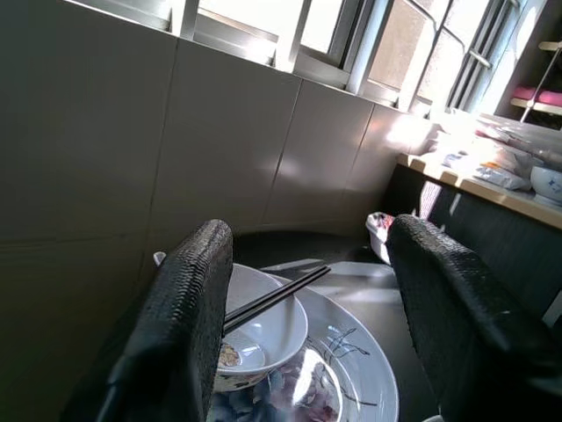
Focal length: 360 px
Input: What distance is there between the white bowl @ (264,326) and pixel (527,19) in millimetres? No need to be exact. Return JSON.
Output: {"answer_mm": 1120}
Input: Please determine how far apart pixel (415,301) and pixel (90,104) are. I need it in millimetres. No need to be exact. Return JSON.
Output: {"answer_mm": 357}
Input: In the actual world, pixel (308,379) is how far from pixel (43,265) in millimetres? No need to be exact. Return JSON.
Output: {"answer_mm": 305}
Input: Distance of the white bowl @ (264,326) from the lens in millimetres? No need to be exact. Return JSON.
Output: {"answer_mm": 301}
